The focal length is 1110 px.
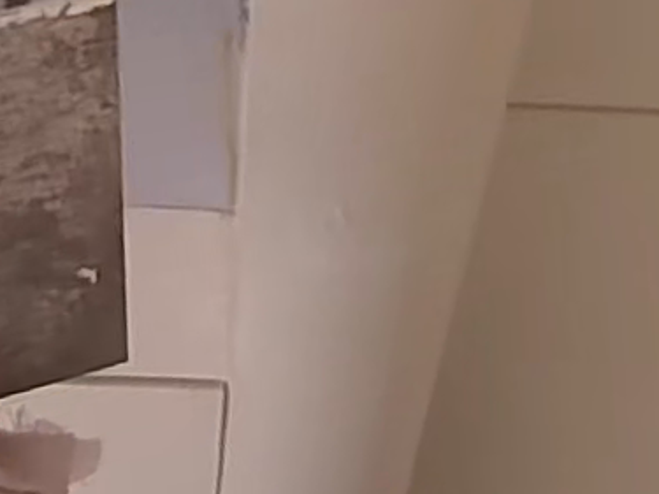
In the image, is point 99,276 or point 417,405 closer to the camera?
point 99,276

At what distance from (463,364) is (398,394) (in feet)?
1.249

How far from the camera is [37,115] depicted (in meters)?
0.296

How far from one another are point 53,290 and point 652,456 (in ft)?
2.386

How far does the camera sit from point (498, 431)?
3.137ft

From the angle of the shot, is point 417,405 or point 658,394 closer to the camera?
point 417,405

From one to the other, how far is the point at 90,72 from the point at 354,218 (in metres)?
0.178

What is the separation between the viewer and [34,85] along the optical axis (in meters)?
0.296

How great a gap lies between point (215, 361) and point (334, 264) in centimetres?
7.8

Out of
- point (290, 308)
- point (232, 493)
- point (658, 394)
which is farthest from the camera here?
point (658, 394)

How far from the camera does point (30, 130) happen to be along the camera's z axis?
0.970ft

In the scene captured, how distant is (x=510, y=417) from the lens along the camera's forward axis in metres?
0.950

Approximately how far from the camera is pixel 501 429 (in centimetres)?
95.5

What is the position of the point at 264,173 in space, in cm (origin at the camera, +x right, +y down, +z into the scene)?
(-2.6, -2.9, 43.7)

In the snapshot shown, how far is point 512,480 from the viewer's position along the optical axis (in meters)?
0.971

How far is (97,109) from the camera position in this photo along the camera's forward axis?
0.974ft

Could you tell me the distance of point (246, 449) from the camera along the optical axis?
0.538m

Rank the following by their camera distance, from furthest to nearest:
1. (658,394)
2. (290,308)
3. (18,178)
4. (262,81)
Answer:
1. (658,394)
2. (290,308)
3. (262,81)
4. (18,178)

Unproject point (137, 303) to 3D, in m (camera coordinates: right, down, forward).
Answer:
(-0.084, 0.025, 0.482)

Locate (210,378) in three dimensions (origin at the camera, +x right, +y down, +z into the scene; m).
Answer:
(-0.055, 0.060, 0.508)

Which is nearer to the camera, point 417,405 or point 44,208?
point 44,208

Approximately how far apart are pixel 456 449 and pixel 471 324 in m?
0.122
